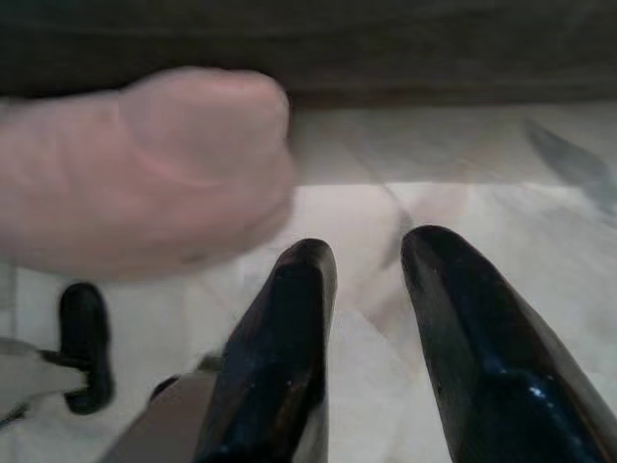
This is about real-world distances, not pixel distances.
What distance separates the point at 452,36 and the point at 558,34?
0.086 m

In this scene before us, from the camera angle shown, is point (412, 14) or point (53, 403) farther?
point (53, 403)

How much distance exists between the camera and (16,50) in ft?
0.833

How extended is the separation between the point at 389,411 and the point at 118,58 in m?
0.600

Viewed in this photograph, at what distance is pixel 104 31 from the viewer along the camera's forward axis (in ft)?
0.815

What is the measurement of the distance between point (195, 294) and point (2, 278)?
11.43 inches

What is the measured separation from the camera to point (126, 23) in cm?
24.5

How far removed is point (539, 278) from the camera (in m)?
0.655

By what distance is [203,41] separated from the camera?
0.867ft

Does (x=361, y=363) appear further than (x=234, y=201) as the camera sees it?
Yes

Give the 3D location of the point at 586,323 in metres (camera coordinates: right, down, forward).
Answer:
(0.461, 0.153, 0.656)

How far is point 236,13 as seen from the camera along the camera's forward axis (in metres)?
0.249

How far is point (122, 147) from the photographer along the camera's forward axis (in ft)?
1.000

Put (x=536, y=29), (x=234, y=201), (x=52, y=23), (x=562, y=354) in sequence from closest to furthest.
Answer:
1. (x=562, y=354)
2. (x=52, y=23)
3. (x=536, y=29)
4. (x=234, y=201)

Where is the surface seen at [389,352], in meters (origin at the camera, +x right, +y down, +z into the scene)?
(0.129, 0.194, 0.633)

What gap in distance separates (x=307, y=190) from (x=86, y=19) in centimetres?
42.0

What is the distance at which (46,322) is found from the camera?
59.7 centimetres

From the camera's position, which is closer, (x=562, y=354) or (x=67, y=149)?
(x=562, y=354)

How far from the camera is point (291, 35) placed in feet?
0.887

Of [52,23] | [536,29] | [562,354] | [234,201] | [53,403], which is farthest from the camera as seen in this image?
[53,403]

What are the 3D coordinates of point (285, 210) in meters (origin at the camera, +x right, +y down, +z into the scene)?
(-0.036, -0.032, 0.628)

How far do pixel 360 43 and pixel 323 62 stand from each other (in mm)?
32

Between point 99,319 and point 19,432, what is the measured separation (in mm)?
205
